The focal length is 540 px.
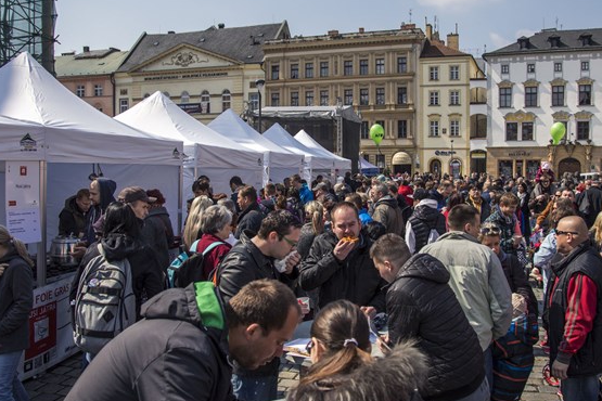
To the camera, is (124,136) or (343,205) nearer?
(343,205)

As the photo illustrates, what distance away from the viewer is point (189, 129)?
11.5m

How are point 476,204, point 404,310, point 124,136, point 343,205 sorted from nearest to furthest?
1. point 404,310
2. point 343,205
3. point 124,136
4. point 476,204

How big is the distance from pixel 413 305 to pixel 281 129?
1657cm

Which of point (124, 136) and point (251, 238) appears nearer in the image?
point (251, 238)

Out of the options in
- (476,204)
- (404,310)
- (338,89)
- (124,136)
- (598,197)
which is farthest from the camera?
(338,89)

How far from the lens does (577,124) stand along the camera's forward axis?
148 feet

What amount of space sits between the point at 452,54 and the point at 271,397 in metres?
48.8

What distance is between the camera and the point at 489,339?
11.2 ft

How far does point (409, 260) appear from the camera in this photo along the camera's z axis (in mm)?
2999

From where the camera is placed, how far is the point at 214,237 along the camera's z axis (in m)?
4.30

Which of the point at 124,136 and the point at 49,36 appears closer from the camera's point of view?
the point at 124,136

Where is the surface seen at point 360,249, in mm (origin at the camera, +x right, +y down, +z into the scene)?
(477, 391, 4302)

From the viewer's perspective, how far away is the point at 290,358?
10.3ft

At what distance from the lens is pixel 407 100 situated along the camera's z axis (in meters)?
49.8

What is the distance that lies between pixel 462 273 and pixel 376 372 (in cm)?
191

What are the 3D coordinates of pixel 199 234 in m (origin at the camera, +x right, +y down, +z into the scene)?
(-0.85, 0.28, 4.55)

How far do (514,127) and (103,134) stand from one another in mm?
44968

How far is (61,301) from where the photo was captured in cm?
618

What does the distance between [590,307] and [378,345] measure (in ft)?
4.85

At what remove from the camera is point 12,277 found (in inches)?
163

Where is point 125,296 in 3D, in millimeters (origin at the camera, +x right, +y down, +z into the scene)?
(-1286, 701, 4059)

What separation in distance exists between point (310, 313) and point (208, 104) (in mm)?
51384
